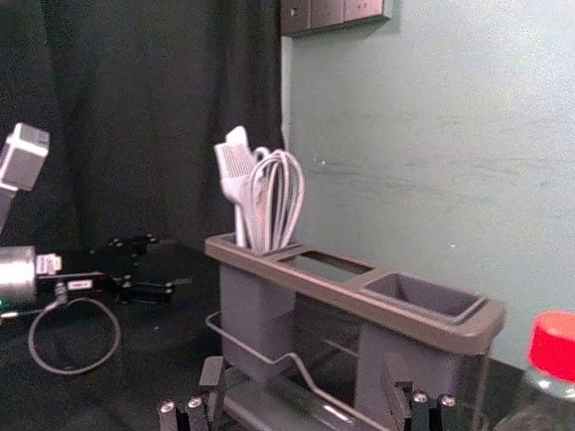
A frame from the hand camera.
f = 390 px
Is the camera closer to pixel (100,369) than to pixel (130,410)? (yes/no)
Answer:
no
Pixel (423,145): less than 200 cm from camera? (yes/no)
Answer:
yes
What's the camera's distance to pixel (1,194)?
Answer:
31.5 cm
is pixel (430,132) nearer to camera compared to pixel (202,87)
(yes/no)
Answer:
yes
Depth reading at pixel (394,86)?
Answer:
80.1 cm
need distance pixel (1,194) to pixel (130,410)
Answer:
22.6 cm
